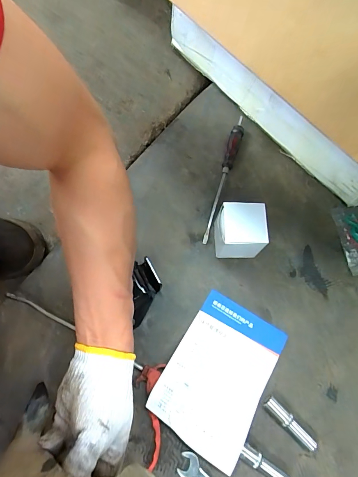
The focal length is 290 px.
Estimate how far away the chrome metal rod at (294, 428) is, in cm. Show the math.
Edge pixels: (266, 400), (316, 450)
True size across the line of sight: about 9.8 cm
Size in pixels = sqrt((316 - 266)^2 + (450 - 400)^2) = 71 px
Depth = focal length * true size / size in pixels = 290 * 9.8 / 71 = 40.0 cm
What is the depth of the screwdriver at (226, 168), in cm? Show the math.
Edge pixels: (242, 115), (203, 244)
True size across the line of sight: about 25.5 cm
Size in pixels = sqrt((242 - 203)^2 + (244 - 115)^2) = 135 px
Depth = focal length * true size / size in pixels = 290 * 25.5 / 135 = 54.8 cm
